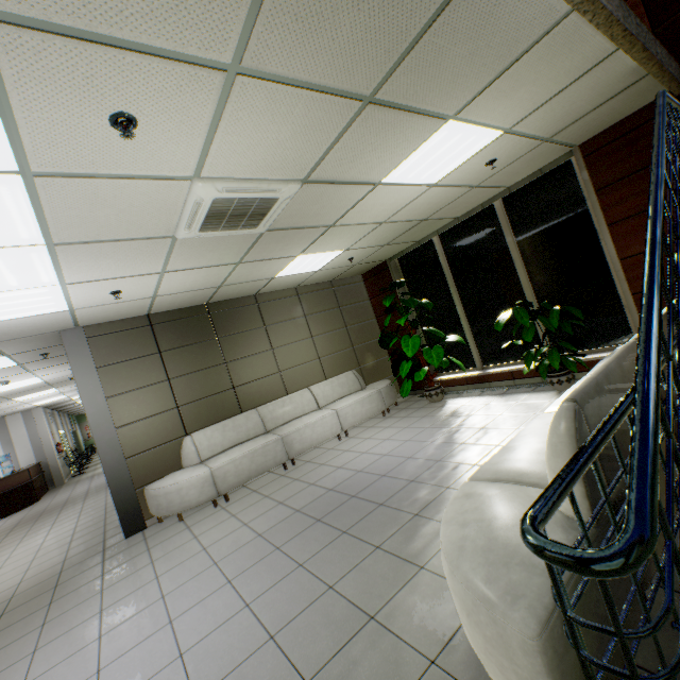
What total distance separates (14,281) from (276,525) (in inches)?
144

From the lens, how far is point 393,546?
2799 millimetres

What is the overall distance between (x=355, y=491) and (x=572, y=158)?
554 centimetres

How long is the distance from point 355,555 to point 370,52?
142 inches

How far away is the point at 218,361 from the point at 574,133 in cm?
636

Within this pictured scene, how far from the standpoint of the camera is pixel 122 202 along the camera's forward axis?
262cm

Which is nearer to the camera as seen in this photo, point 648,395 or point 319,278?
point 648,395

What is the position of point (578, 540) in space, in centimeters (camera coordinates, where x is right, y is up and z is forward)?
(86, -73, 123)

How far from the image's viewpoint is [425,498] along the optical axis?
3.38 metres

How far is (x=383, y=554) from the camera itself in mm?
2750

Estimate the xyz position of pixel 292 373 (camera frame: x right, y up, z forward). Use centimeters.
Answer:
(-100, -70, 716)

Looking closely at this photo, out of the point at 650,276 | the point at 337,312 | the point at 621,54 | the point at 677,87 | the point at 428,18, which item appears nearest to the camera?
the point at 650,276

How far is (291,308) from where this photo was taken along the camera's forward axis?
294 inches

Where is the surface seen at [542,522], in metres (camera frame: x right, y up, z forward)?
(0.65, -0.58, 1.08)

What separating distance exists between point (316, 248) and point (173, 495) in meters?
4.26

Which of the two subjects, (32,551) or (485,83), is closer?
(485,83)

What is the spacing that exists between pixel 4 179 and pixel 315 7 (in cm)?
203

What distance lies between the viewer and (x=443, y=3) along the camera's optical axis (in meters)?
1.87

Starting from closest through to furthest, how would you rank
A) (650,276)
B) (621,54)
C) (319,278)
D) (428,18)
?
(650,276) → (428,18) → (621,54) → (319,278)

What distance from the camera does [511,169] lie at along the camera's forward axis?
188 inches

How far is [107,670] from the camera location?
2.48 metres

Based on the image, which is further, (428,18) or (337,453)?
(337,453)

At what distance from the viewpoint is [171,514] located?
5.01 meters
